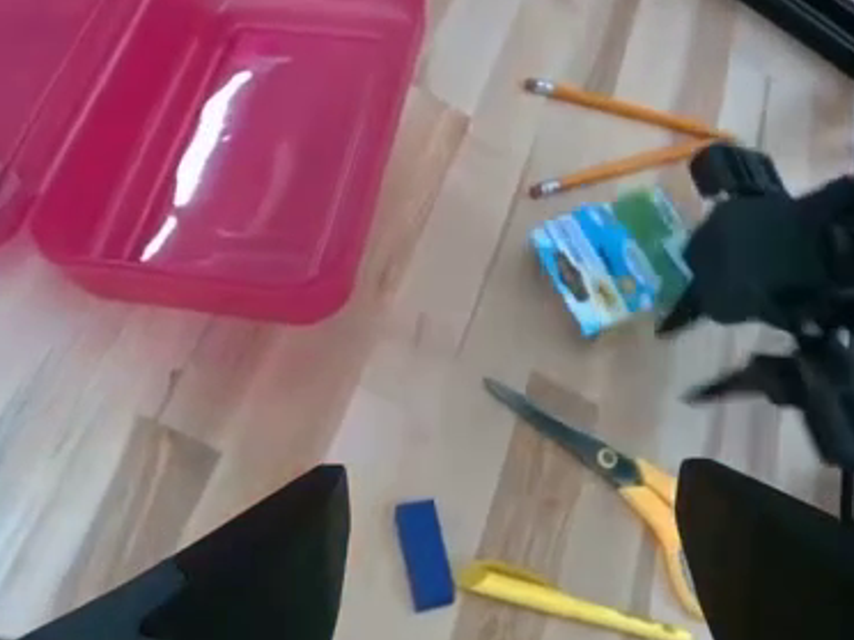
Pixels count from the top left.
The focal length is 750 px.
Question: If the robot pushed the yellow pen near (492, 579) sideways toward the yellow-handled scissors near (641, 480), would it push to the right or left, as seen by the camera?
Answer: right

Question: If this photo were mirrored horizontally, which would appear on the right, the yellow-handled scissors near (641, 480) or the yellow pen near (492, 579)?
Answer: the yellow pen

